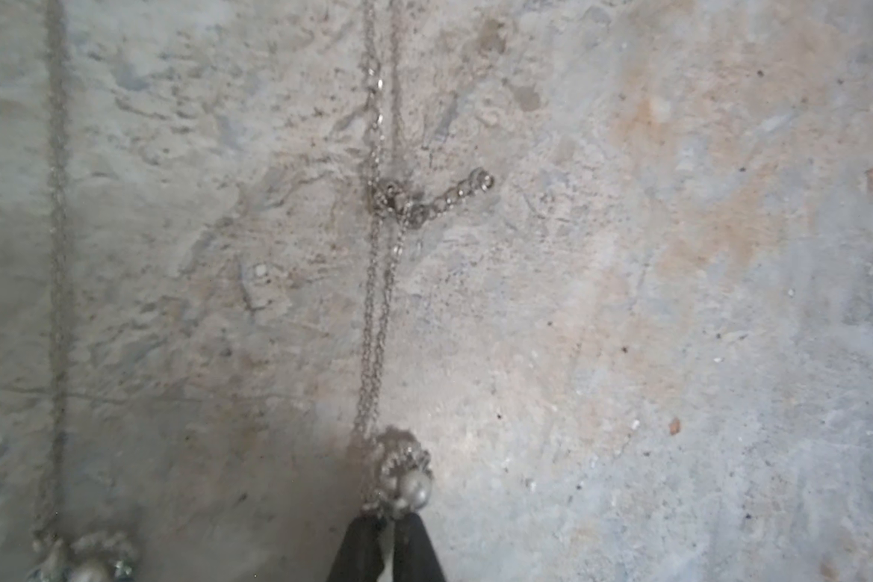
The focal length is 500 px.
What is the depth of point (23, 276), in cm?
7.6
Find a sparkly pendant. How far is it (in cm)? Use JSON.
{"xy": [82, 572], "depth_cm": 7.9}
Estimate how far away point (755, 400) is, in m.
0.13
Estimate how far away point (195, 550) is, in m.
0.09
